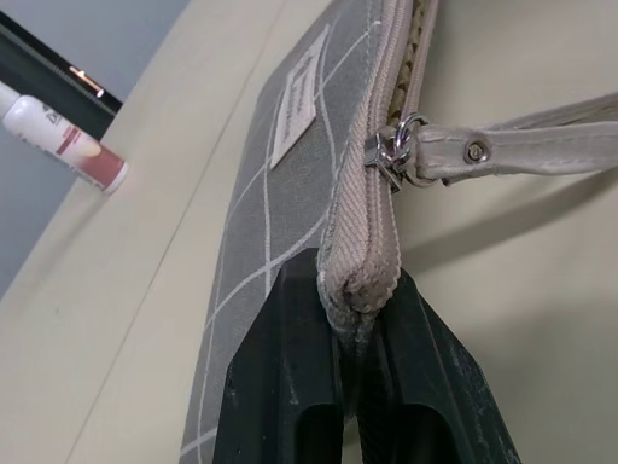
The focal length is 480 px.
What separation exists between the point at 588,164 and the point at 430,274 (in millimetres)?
47

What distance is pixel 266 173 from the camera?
0.575ft

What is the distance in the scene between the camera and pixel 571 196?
118 millimetres

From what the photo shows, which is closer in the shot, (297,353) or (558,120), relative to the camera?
(297,353)

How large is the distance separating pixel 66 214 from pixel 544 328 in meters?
0.562

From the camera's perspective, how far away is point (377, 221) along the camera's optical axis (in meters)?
0.075

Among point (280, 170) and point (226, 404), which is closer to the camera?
point (226, 404)

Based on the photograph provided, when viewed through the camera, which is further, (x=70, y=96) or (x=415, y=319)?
(x=70, y=96)

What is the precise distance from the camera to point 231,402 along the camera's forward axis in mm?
62

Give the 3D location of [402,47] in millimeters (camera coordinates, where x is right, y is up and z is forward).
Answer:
(23, 45, 116)

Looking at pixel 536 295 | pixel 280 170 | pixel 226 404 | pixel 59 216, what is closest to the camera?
pixel 226 404

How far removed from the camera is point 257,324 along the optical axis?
0.231 feet

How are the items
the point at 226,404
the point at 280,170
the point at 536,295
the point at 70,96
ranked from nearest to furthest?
1. the point at 226,404
2. the point at 536,295
3. the point at 280,170
4. the point at 70,96

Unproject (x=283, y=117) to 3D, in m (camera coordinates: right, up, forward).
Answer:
(-0.010, 0.045, 0.188)

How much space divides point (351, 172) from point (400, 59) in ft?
0.140

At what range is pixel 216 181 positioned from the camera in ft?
0.964

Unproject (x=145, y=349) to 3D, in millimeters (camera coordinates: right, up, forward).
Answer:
(-82, -59, 240)

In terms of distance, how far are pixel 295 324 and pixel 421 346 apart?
1.7cm

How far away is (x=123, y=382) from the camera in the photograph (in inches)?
9.30

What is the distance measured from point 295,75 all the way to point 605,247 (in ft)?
0.444

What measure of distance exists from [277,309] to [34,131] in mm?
431

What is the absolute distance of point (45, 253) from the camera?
20.84 inches

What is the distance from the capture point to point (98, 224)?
1.432 ft
